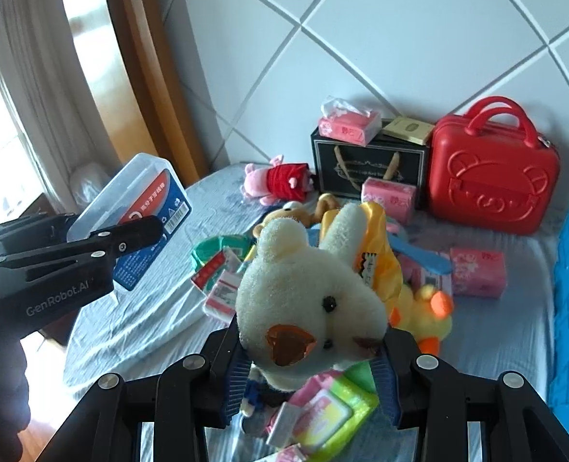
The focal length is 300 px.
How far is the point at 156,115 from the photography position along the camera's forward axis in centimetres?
90.1

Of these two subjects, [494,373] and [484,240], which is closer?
[494,373]

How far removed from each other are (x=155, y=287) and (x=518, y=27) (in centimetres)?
102.9

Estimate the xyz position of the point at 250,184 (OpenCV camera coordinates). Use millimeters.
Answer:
(-94, -125, 805)

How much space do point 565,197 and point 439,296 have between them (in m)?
0.589

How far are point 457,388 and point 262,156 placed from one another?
971 mm

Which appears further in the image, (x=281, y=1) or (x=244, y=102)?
(x=244, y=102)

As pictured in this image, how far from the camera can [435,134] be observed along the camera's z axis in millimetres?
552

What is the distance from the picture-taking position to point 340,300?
0.301 feet

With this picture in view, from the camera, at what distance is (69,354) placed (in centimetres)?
52.2

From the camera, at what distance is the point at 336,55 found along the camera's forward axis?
64.0cm

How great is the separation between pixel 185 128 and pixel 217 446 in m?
0.909

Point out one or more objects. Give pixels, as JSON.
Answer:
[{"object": "bright curtained window", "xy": [3, 42]}]

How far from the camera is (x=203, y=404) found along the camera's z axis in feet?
0.221

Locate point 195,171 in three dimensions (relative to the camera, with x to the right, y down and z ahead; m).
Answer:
(-0.317, -0.209, 1.021)

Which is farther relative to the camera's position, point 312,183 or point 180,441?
point 312,183

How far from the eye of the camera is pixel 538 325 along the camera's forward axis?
0.399m

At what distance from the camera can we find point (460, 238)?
1.963 feet
